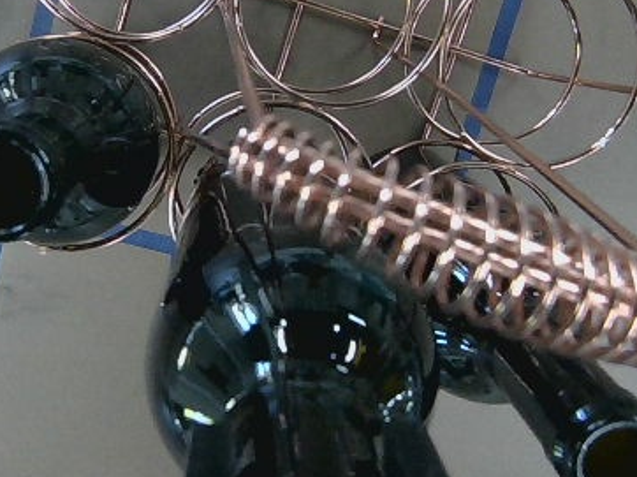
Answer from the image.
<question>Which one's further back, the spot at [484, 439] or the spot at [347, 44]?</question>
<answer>The spot at [484, 439].</answer>
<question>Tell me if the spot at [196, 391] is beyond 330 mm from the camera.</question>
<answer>No.</answer>
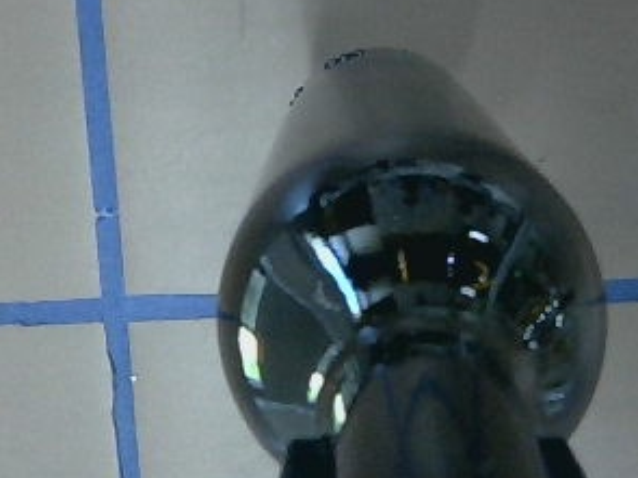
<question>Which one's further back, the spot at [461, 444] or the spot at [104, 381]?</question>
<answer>The spot at [104, 381].</answer>
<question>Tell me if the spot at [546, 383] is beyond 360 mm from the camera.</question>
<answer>No.</answer>
